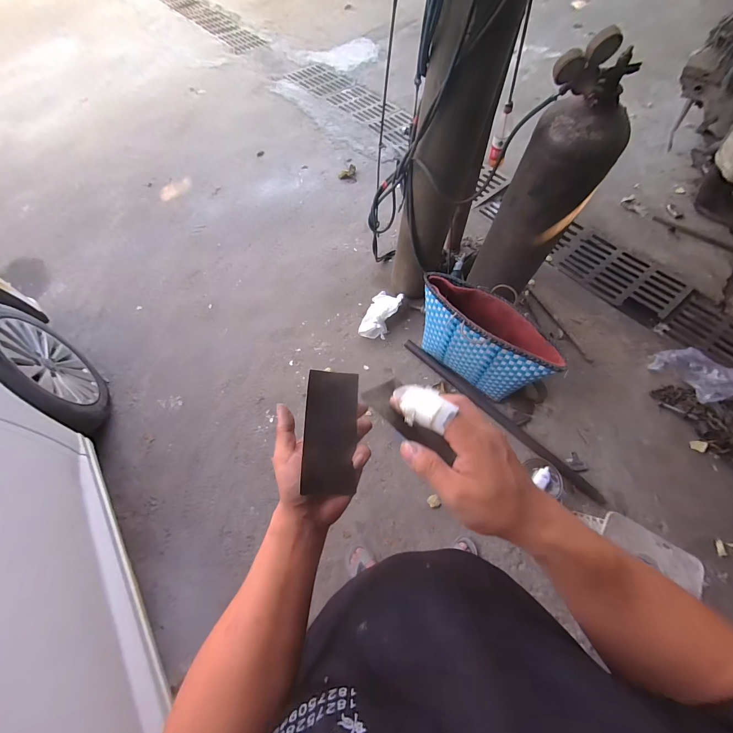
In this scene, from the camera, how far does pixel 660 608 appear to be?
0.236 m

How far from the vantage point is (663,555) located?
1.002 m

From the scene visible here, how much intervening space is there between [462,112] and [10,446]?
63.59 inches

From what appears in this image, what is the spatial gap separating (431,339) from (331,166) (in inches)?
68.30

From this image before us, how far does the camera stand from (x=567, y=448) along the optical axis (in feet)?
4.575

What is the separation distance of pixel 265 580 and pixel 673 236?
2696 mm

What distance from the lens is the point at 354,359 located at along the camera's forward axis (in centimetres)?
158.2

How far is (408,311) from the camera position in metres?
1.764

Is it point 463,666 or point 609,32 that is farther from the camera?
point 609,32

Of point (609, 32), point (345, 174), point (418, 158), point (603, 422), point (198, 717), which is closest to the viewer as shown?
point (198, 717)

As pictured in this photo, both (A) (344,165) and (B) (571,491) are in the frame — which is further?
(A) (344,165)

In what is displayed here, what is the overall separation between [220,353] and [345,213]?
1.224 m

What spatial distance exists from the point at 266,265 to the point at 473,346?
134.7cm

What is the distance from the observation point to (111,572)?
2.971ft

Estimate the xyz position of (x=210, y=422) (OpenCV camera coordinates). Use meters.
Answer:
(-0.706, 0.256, 1.457)

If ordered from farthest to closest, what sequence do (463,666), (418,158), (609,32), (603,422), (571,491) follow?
(603,422) > (571,491) > (418,158) > (609,32) > (463,666)

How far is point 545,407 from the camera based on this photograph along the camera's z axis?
4.755ft

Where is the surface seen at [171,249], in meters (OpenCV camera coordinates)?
(-1.215, -0.727, 2.005)

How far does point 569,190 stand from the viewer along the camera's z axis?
3.289 feet

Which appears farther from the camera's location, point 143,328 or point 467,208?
point 143,328

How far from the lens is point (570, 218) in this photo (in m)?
1.084

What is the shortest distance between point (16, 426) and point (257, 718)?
3.833ft

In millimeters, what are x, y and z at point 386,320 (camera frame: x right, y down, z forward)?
(102, -234, 1633)
